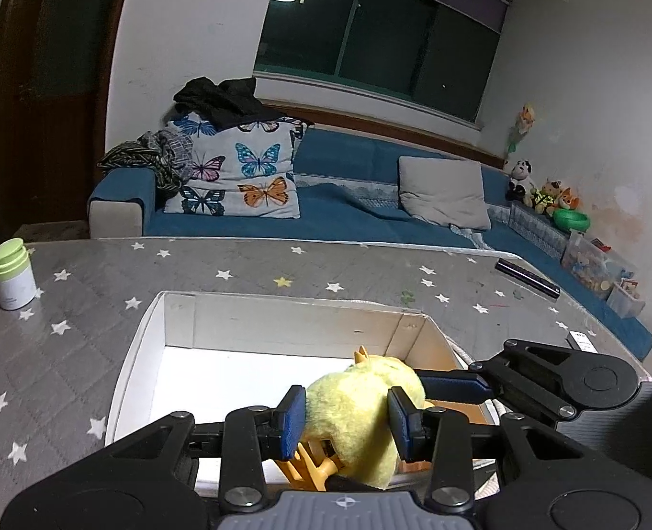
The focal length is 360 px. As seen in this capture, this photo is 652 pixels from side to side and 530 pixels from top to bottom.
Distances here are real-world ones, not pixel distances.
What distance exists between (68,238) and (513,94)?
11.179 ft

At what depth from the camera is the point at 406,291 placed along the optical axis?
1.796 feet

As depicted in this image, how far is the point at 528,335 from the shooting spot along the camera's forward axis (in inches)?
20.06

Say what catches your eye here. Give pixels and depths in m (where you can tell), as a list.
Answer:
- blue sofa (359, 163): 2.001 m
- grey star-patterned table (58, 355): 0.293 m
- green lid (9, 253)
- dark remote (527, 278): 0.696 m
- yellow plush chick (359, 417): 0.138 m
- white cardboard box (134, 355): 0.236 m

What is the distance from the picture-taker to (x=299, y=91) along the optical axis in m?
2.26

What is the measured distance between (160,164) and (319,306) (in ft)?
4.17

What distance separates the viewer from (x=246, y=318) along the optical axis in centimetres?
33.7

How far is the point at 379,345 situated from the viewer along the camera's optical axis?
1.248 feet

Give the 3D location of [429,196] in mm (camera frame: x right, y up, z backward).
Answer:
(612, 420, -2049)

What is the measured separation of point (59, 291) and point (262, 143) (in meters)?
1.32

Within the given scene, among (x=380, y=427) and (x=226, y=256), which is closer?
(x=380, y=427)

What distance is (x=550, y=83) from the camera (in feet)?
6.84

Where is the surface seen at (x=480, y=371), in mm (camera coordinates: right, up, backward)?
(83, -56, -172)

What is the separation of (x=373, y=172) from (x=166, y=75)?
1308mm

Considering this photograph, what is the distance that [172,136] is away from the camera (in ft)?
4.43

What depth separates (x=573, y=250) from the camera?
1.78 m

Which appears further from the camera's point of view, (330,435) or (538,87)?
(538,87)

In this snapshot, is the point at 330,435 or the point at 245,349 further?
the point at 245,349
